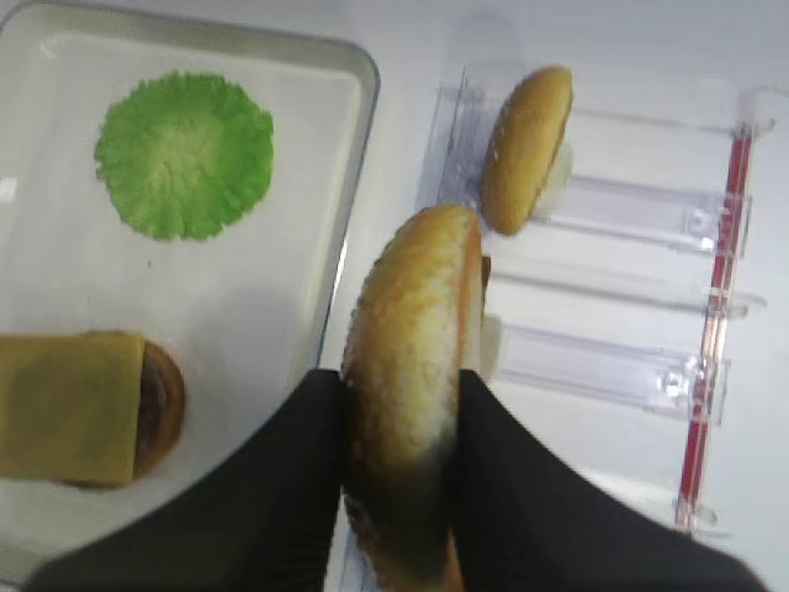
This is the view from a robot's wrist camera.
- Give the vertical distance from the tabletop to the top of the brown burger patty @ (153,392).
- 0.040 meters
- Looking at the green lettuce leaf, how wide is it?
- 0.121 meters
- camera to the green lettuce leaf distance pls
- 0.397 meters
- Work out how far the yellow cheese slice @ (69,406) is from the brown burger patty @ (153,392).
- 0.044 meters
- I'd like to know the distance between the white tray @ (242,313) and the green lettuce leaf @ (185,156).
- 0.112 meters
